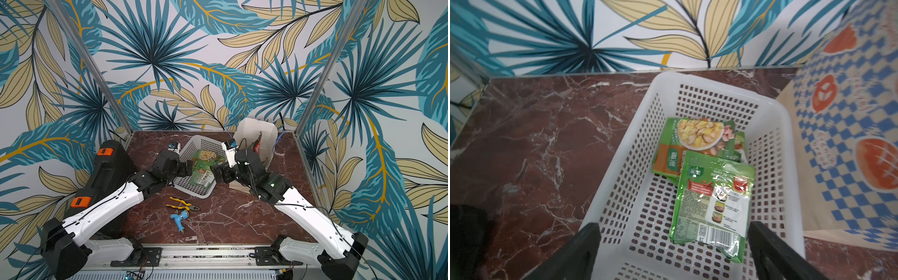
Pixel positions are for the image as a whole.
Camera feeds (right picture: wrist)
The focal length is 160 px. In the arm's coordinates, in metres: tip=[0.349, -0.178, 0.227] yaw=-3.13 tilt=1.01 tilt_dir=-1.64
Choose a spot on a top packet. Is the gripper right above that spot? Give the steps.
Top packet: at (713, 201)
Where the gripper would land: (659, 235)
Gap right in the image ≈ 0.093 m
Gap up in the image ≈ 0.049 m
Image right, in the arm's axes = (cos(yaw), sin(yaw)) = (cos(-3.13), sin(-3.13)) = (-1.000, -0.012)
Image up, in the arm's axes = (-sin(yaw), cos(yaw)) = (0.012, -1.000)
Move = gap right * image right + gap up * image up = 0.093 * (-1.000, -0.012) + 0.049 * (0.012, -1.000) = (-0.092, -0.050) m
New position = tip + move = (0.349, -0.178) + (-0.092, -0.050) = (0.257, -0.228) m
Length of the move = sqrt((-0.092)^2 + (-0.050)^2) = 0.105 m
Lined up (within 0.02 m)? 0.105 >= 0.02, so no
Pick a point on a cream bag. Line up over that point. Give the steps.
Cream bag: at (849, 121)
Where the gripper would land: (659, 235)
Gap right in the image ≈ 0.229 m
Gap up in the image ≈ 0.112 m
Image right, in the arm's axes = (cos(yaw), sin(yaw)) = (cos(-3.13), sin(-3.13)) = (-1.000, -0.012)
Image up, in the arm's axes = (-sin(yaw), cos(yaw)) = (0.012, -1.000)
Move = gap right * image right + gap up * image up = 0.229 * (-1.000, -0.012) + 0.112 * (0.012, -1.000) = (-0.228, -0.115) m
New position = tip + move = (0.349, -0.178) + (-0.228, -0.115) = (0.121, -0.293) m
Length of the move = sqrt((-0.228)^2 + (-0.115)^2) = 0.255 m
Lined up before moving (within 0.02 m)? 0.255 >= 0.02, so no
